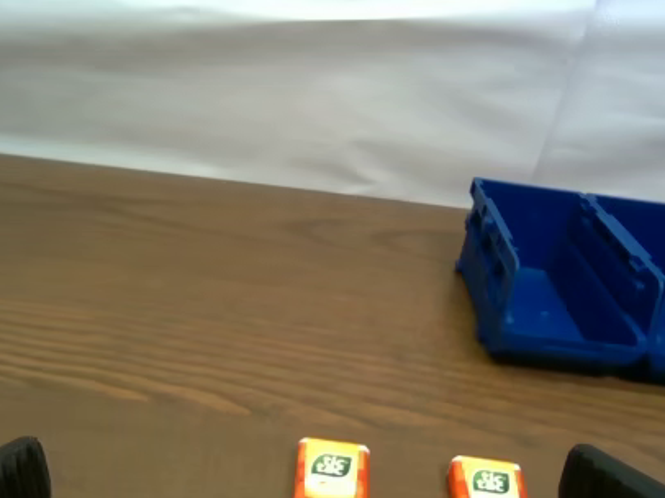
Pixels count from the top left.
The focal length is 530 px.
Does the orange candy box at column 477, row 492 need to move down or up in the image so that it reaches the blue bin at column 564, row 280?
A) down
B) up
B
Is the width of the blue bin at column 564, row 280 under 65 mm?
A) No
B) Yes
A
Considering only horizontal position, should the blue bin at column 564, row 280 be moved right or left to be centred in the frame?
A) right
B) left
B
